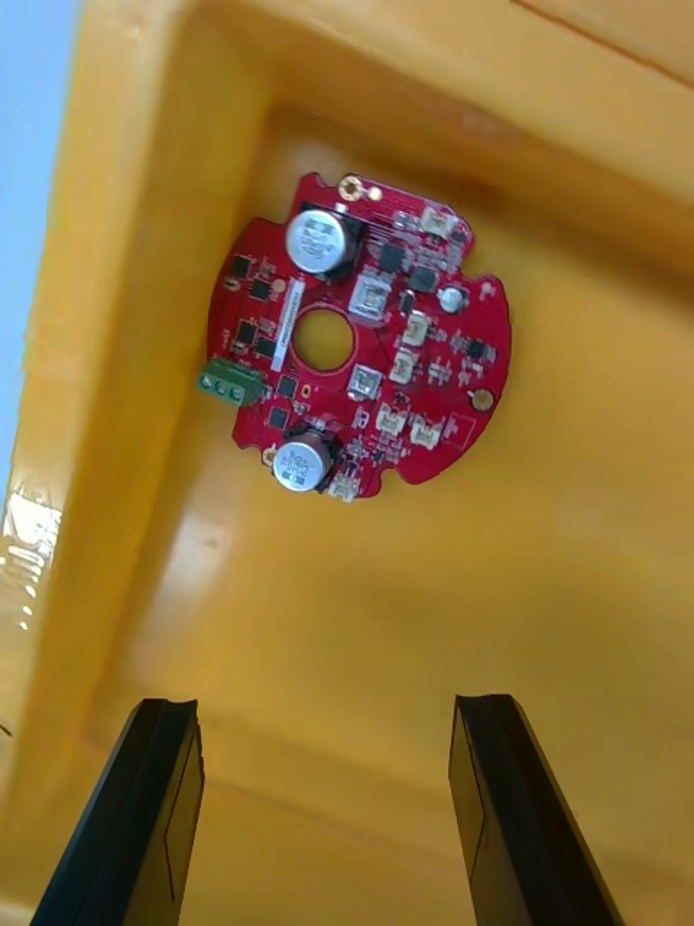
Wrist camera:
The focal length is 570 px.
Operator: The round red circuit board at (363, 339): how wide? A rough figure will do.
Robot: Roughly 9 centimeters.
